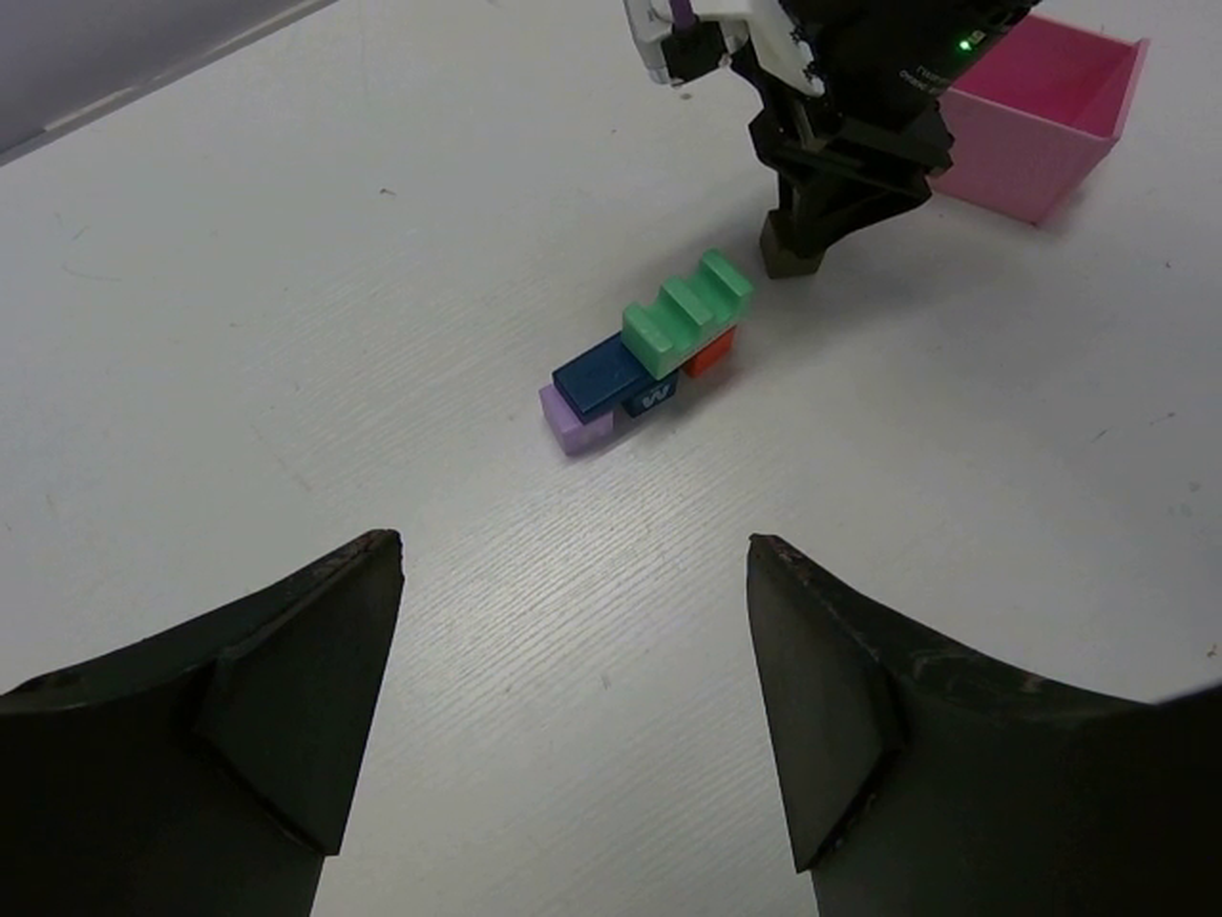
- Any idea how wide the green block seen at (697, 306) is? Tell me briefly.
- 1.4 inches wide.
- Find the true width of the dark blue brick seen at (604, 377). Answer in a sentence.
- That'd be about 1.6 inches.
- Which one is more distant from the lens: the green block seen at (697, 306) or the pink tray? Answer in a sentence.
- It would be the pink tray.
